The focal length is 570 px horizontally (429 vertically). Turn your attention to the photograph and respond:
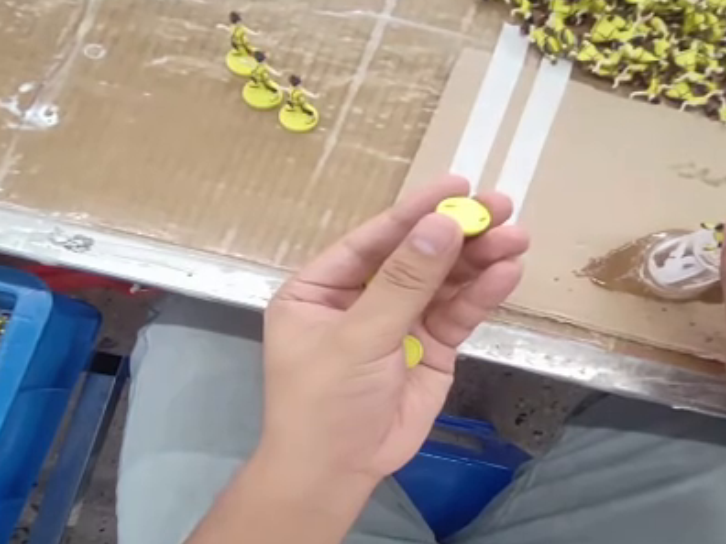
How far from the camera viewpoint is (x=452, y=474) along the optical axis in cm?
53.3

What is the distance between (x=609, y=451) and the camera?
392mm

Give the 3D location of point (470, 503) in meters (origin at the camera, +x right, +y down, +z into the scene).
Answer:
(0.112, 0.314, 0.541)

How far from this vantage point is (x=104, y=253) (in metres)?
0.270

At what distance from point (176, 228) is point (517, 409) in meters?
0.833

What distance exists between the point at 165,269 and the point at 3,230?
76 mm

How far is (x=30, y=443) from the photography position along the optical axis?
0.433 m

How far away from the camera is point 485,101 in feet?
0.976

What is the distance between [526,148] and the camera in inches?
11.52

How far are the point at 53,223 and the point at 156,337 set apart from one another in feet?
0.502

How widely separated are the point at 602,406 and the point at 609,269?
0.246m

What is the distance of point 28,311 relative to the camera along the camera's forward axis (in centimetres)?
36.7

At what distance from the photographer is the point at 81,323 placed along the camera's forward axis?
0.460 metres

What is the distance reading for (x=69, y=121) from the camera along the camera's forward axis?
28.7 cm

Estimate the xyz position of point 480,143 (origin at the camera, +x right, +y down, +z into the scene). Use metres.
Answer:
(0.056, -0.076, 0.291)

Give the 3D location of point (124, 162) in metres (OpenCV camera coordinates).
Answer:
(-0.107, -0.063, 0.281)
